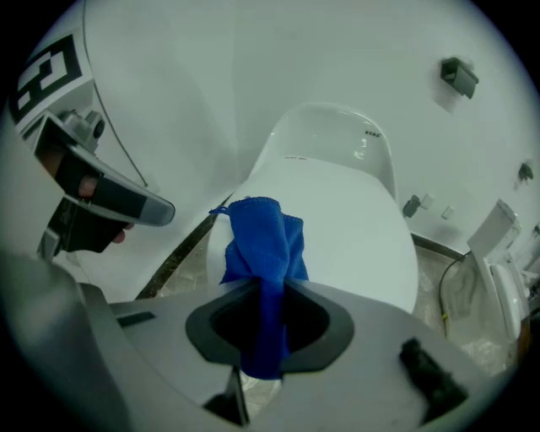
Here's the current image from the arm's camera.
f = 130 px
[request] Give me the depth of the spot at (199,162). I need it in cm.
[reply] 55.8 centimetres
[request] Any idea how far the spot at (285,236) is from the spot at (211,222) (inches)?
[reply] 28.5 inches
